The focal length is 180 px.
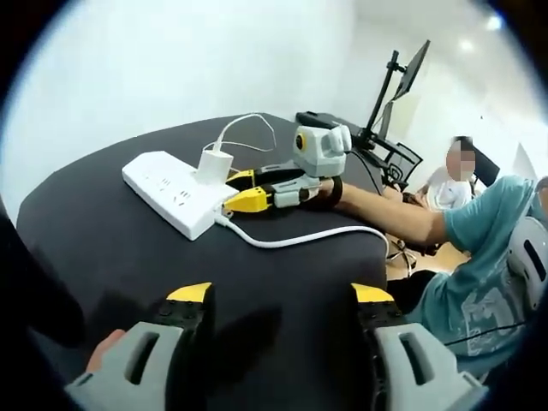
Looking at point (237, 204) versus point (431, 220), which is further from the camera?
point (431, 220)

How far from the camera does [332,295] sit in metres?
0.19

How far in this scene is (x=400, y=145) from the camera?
5.485 feet

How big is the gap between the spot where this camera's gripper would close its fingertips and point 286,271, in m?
0.09

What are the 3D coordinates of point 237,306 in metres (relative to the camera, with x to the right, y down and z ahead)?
(-0.040, 0.098, 0.158)

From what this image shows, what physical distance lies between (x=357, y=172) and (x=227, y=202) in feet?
1.58

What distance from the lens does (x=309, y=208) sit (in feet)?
1.05

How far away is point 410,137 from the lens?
1.87m

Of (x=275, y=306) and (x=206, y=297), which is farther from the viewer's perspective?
(x=275, y=306)

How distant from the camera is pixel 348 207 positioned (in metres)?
0.31

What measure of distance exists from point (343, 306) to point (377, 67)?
2740 mm

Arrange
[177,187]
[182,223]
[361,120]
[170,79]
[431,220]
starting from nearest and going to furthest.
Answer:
[182,223], [177,187], [431,220], [170,79], [361,120]

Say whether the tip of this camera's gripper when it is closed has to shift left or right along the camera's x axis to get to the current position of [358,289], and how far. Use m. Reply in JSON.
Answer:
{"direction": "right", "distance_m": 0.053}

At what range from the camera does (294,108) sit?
4.139 feet

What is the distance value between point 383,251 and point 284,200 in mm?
204

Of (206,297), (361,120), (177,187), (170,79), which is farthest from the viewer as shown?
(361,120)

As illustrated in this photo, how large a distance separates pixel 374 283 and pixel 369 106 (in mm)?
2558

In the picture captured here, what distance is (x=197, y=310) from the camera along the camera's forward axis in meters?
0.07

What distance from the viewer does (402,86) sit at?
2.128ft

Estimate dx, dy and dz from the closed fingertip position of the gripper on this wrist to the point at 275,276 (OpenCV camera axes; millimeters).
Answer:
(0, 29, 73)

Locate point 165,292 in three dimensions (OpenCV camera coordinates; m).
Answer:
(-0.112, 0.086, 0.142)

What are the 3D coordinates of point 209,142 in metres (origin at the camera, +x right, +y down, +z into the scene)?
(-0.183, -0.173, 0.443)

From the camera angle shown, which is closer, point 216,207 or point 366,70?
point 216,207

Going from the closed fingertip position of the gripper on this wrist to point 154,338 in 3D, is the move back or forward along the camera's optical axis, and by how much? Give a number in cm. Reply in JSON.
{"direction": "back", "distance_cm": 7.8}

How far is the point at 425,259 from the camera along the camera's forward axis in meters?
1.49

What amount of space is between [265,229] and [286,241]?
4.6cm

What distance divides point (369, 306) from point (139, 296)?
197 millimetres
